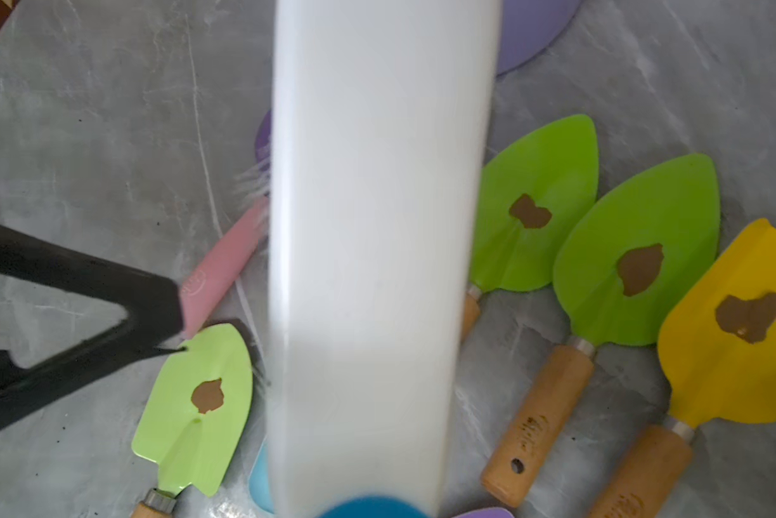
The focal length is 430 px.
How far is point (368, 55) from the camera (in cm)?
6.0
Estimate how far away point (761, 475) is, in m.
0.207
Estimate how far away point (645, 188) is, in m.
0.231
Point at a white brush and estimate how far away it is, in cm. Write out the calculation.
Pixel: (378, 232)
Opposite edges: (268, 308), (460, 318)
Apparent span = sqrt((460 - 268)^2 + (318 - 308)^2) = 192 px
True span ≈ 3.0 cm
Depth = focal length * true span / apparent span = 430 * 3.0 / 192 = 6.7 cm
